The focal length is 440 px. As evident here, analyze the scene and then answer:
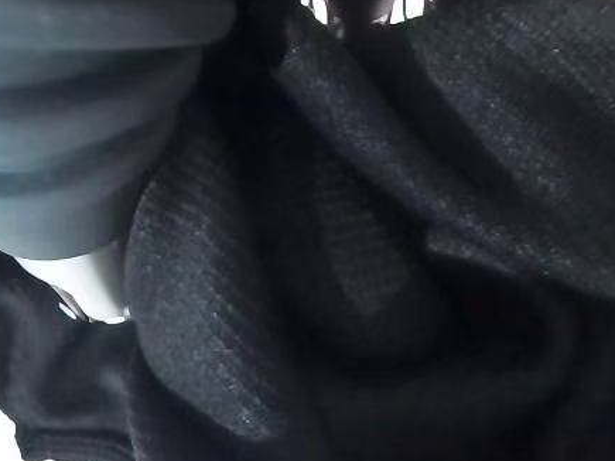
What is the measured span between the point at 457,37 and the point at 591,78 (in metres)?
0.018

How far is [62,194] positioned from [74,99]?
13 millimetres

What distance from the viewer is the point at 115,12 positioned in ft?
0.134

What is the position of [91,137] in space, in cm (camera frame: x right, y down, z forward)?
(-2.5, -1.1, 5.0)

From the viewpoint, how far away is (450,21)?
0.063 metres

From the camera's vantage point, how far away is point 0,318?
90 millimetres

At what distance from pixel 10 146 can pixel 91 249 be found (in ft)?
0.065

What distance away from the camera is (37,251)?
6.1 cm

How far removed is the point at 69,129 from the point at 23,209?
0.049 feet

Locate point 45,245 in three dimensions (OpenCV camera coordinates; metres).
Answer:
(-0.036, 0.002, 0.059)

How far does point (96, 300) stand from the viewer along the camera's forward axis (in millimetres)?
72

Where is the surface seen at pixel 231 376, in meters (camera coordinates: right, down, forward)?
(-0.010, 0.019, 0.056)

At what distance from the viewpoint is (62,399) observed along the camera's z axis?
0.300 ft

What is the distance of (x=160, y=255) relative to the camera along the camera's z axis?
2.32 inches

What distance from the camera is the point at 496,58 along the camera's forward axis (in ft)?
0.201

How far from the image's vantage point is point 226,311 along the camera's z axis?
2.20 inches
